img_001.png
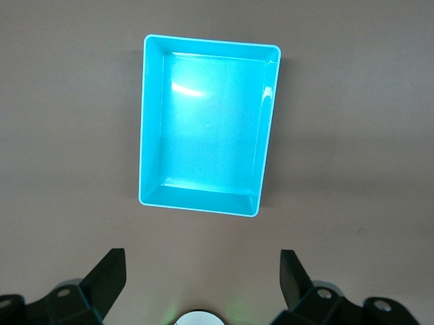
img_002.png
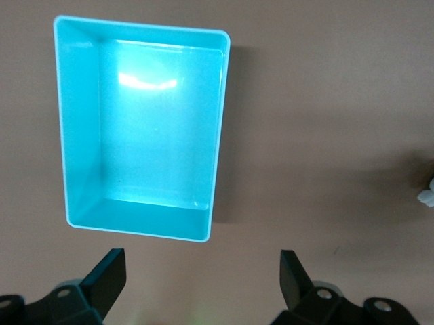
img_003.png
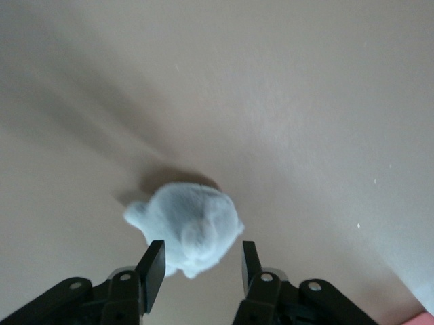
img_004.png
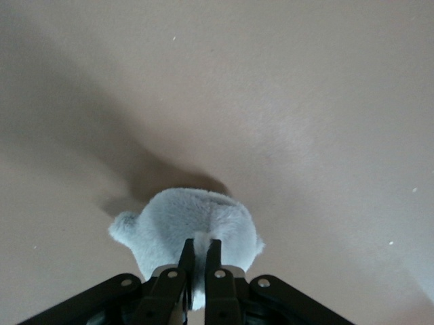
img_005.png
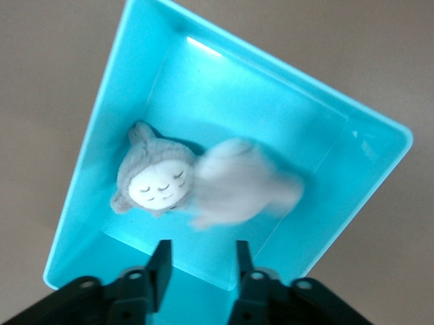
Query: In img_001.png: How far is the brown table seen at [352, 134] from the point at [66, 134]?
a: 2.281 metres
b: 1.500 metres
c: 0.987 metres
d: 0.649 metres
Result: d
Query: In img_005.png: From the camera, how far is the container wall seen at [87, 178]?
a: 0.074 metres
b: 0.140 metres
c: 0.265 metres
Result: c
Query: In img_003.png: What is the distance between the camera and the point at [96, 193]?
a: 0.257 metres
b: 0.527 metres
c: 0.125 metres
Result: a
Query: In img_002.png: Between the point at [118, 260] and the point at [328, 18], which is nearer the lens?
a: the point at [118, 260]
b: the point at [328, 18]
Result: a
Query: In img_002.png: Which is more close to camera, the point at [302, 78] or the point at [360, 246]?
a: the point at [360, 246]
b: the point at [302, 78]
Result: b
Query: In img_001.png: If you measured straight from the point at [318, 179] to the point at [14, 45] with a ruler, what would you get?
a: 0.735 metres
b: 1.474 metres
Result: a
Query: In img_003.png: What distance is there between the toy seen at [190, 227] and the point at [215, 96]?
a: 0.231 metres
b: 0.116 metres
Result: b
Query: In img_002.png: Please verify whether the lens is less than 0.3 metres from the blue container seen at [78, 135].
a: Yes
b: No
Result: b
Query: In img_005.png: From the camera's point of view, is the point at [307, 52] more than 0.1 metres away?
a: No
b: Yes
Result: b
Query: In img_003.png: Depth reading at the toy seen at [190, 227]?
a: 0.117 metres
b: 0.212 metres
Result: b
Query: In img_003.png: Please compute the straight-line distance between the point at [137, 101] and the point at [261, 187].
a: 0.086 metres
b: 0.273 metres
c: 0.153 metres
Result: c
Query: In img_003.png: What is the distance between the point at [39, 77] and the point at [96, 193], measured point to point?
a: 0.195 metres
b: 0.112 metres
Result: b
